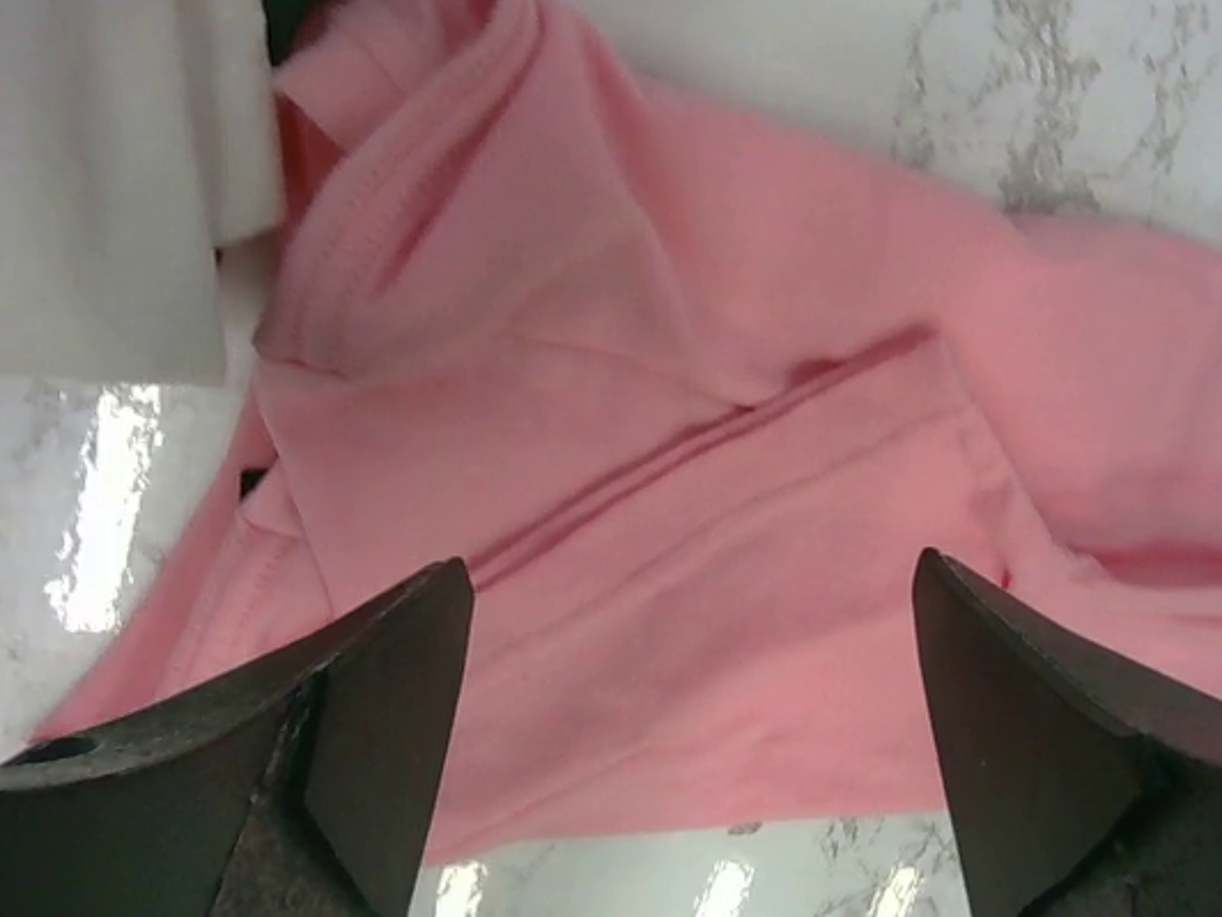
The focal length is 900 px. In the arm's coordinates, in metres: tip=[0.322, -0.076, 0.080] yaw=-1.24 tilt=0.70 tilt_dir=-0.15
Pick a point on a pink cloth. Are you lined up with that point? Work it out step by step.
Pink cloth: pixel (616, 338)
Where the gripper would land, going straight down: (596, 489)
Offset right in the picture ~ 0.003 m
Offset up in the picture ~ 0.035 m
Picture right, in the arm's axes = (cos(yaw), sin(yaw)) = (cos(-1.24), sin(-1.24)) = (0.325, -0.946)
Picture up, in the arm's axes = (-sin(yaw), cos(yaw)) = (0.946, 0.325)
Move = offset right * picture right + offset up * picture up = 0.003 * (0.325, -0.946) + 0.035 * (0.946, 0.325) = (0.034, 0.009) m
New position = tip + move = (0.322, -0.076) + (0.034, 0.009) = (0.356, -0.067) m
Length of the move = sqrt(0.034**2 + 0.009**2) = 0.035 m
Lined up (within 0.02 m)? 0.035 >= 0.02, so no
